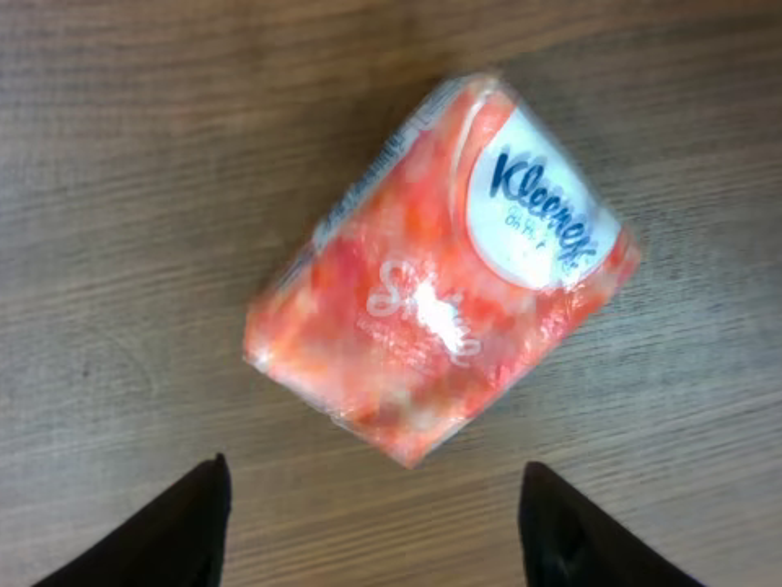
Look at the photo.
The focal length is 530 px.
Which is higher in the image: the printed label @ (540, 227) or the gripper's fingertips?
the printed label @ (540, 227)
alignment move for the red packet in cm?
1.8 cm to the right, 3.5 cm up
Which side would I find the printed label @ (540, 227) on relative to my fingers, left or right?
right
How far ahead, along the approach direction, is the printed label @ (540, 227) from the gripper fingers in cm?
approx. 2.5 cm
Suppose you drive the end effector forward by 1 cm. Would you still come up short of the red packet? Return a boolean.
true
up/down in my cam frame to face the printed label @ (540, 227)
up
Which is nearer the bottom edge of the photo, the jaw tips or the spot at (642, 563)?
the spot at (642, 563)
